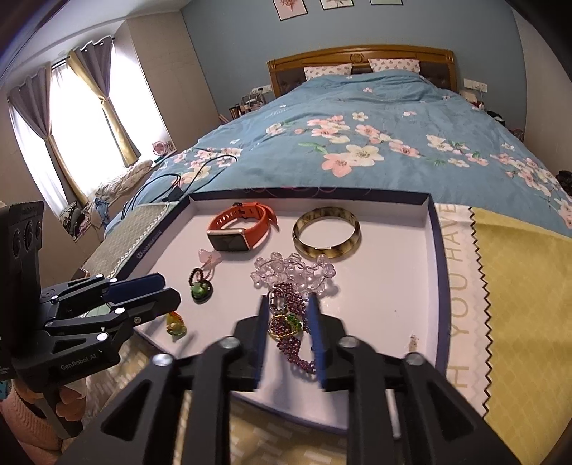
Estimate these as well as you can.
I'd like the distance from the camera to the spot at (261, 276). I need it in cm.

Around 18.1 centimetres.

I'd like the distance from the camera to the spot at (371, 417). I need it in cm.

Around 4.1 centimetres.

I'd like the distance from the camera to the spot at (232, 110). I need it in cm.

Around 210.0 centimetres.

